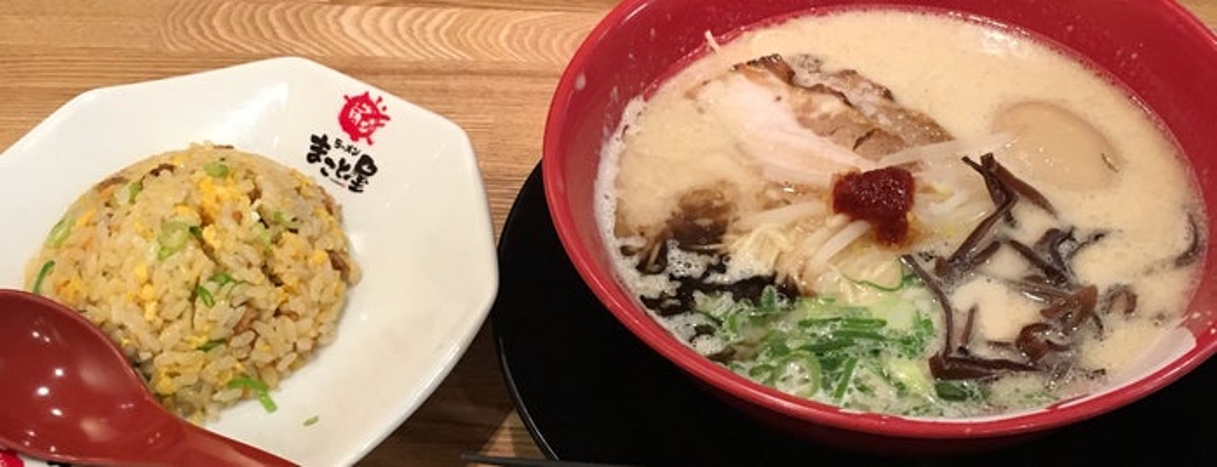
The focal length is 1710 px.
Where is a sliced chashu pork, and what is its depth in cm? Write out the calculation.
Position in the image: (810, 117)
Edges: (692, 96), (949, 138)
Span in pixels = √((949 - 692)² + (138 - 96)²) = 260 px
True span ≈ 7.8 cm
Distance from the camera = focal length · true span / span in pixels = 1710 · 7.8 / 260 = 51.3 cm
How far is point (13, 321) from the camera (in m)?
0.501
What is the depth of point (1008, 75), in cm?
52.2
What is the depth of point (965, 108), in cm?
51.2
